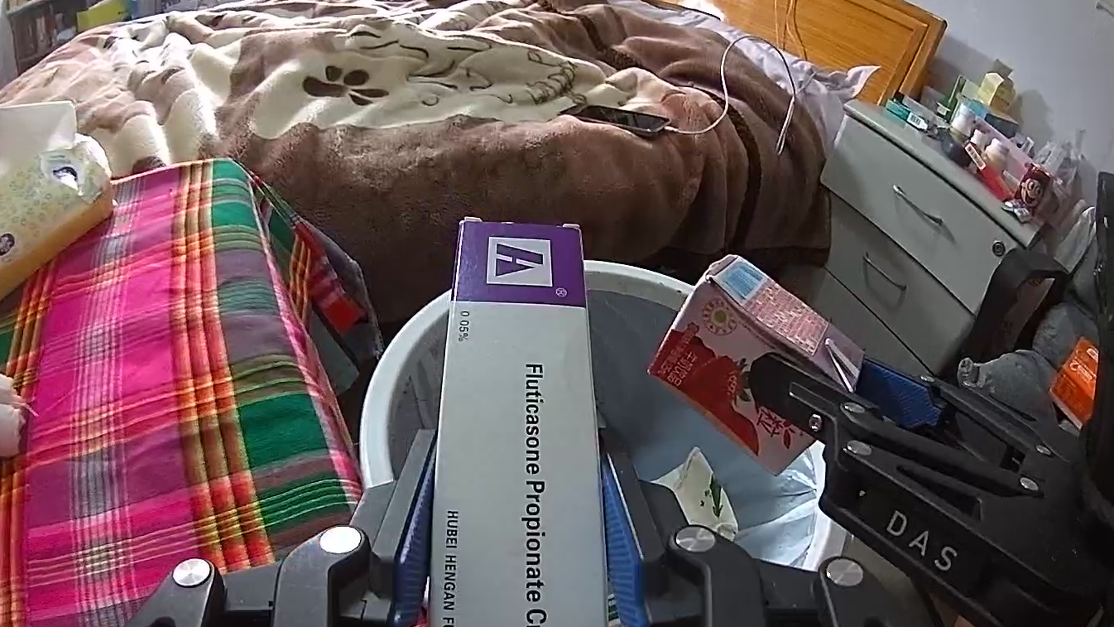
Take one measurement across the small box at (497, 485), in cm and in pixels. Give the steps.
Real span ≈ 3.4 cm
Edge pixels: (434, 483), (600, 490)
Span in the image = √((600 - 434)² + (490 - 483)²) = 166 px
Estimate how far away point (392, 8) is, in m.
1.19
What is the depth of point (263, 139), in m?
0.52
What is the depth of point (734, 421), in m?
0.18
